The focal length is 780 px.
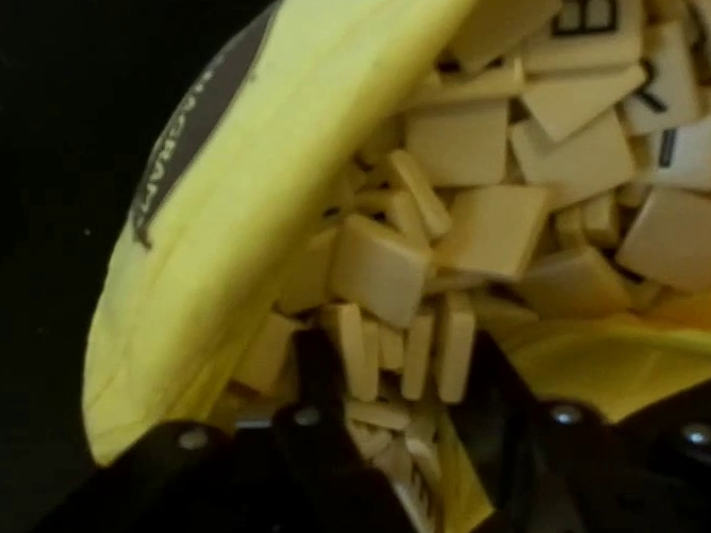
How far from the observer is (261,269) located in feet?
0.385

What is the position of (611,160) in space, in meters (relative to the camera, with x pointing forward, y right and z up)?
(0.146, 0.045, 0.019)

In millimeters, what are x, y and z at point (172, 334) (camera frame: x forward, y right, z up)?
(118, -28, -11)

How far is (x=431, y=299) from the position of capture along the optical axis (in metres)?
0.156

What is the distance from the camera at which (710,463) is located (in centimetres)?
12.0

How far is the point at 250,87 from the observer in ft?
0.399

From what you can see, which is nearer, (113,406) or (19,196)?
(113,406)

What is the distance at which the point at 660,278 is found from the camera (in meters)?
0.161

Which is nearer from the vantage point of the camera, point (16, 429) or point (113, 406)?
point (113, 406)

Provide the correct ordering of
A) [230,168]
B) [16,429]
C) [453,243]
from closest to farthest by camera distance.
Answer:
[230,168]
[453,243]
[16,429]

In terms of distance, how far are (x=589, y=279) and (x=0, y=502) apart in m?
0.155

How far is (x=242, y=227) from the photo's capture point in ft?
0.370

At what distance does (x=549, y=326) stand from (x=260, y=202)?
0.078 meters

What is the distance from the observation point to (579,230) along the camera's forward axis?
155 millimetres

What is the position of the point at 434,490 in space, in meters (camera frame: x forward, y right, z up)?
(0.162, 0.016, -0.046)

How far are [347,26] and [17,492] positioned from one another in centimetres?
15.2

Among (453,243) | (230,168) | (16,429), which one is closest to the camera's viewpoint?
(230,168)

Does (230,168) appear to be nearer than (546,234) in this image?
Yes

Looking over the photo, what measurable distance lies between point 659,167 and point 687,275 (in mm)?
24

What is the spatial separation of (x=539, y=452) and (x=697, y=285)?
6.0 cm

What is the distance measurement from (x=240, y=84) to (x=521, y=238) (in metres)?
0.059

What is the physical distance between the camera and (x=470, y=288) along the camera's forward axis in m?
0.158

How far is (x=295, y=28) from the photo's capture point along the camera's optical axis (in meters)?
0.122
